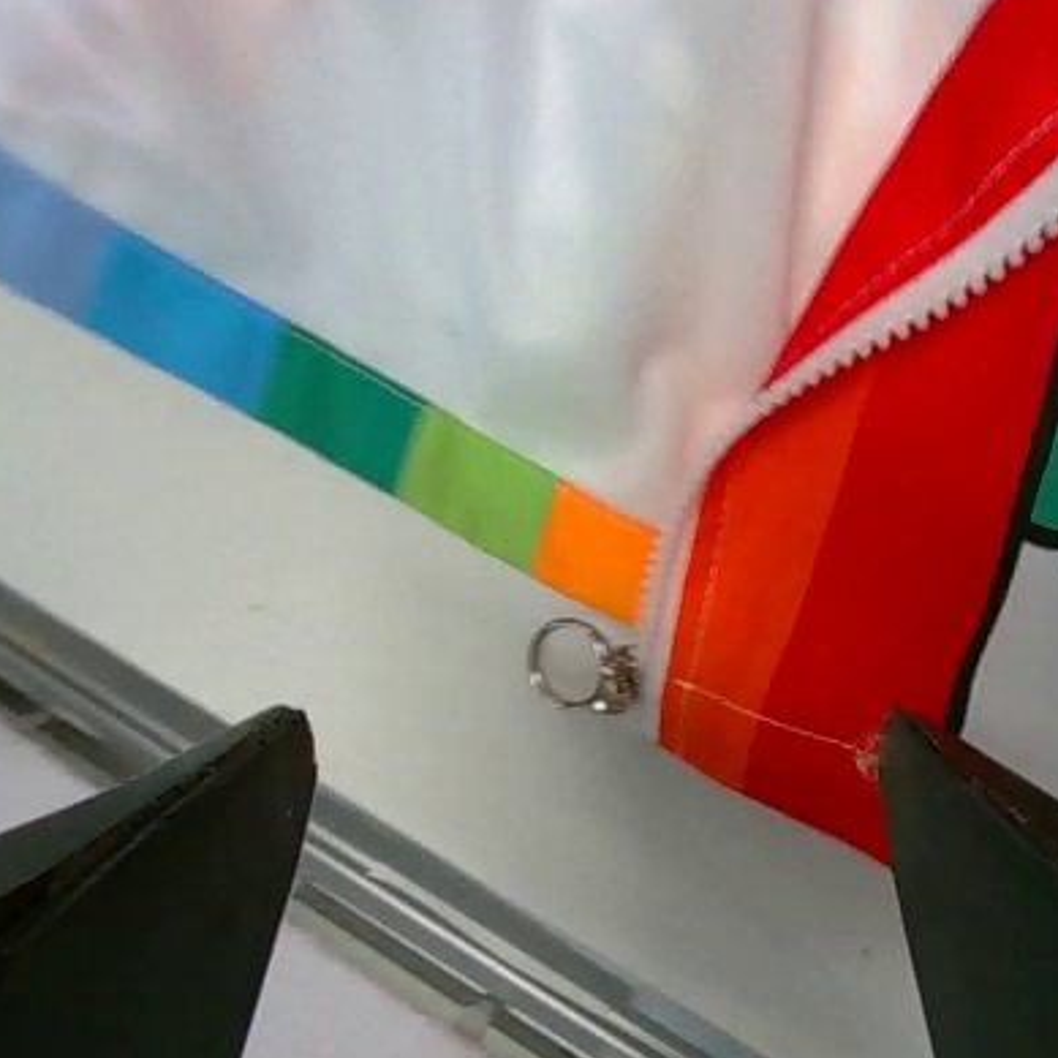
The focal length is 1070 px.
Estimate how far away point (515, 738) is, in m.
0.255
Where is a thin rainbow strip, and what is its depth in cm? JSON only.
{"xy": [1, 218], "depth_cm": 18.8}
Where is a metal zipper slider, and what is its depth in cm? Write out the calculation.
Pixel: (613, 694)
Endpoints: (583, 621), (583, 708)
Apparent span = 708 - 621 = 87 px
Actual span ~ 2.1 cm
Distance = focal length * actual span / apparent span = 1070 * 2.1 / 87 = 25.8 cm
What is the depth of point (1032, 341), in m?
0.166
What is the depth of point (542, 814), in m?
0.258
